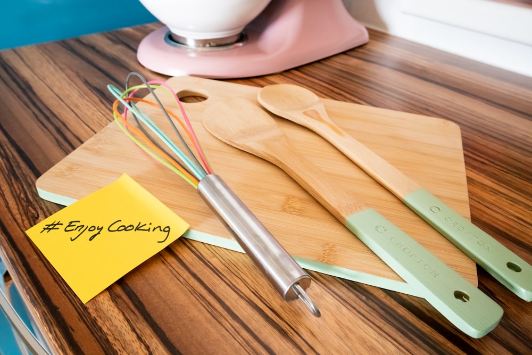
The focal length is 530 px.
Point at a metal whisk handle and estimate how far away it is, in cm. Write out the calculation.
Pixel: (257, 241)
Opposite edges: (202, 178), (318, 315)
Size in pixels = √((318 - 202)² + (315 - 178)²) = 180 px
True size ≈ 9.8 cm
Depth = focal length × true size / size in pixels = 530 × 9.8 / 180 = 28.9 cm
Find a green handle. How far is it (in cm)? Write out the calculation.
Pixel: (427, 274)
Opposite edges: (351, 214), (494, 327)
Size in pixels = √((494 - 351)² + (327 - 214)²) = 182 px
True size ≈ 9.8 cm
Depth = focal length × true size / size in pixels = 530 × 9.8 / 182 = 28.5 cm
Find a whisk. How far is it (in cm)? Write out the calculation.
Pixel: (209, 187)
Opposite edges: (111, 85), (318, 315)
Size in pixels = √((318 - 111)² + (315 - 85)²) = 309 px
True size ≈ 18.2 cm
Depth = focal length × true size / size in pixels = 530 × 18.2 / 309 = 31.2 cm
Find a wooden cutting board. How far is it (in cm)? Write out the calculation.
Pixel: (285, 195)
Opposite edges: (46, 172), (467, 198)
Size in pixels = √((467 - 46)² + (198 - 172)²) = 422 px
True size ≈ 28.8 cm
Depth = focal length × true size / size in pixels = 530 × 28.8 / 422 = 36.2 cm
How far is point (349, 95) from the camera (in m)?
0.495
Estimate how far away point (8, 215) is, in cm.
34.3
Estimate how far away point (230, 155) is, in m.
0.384
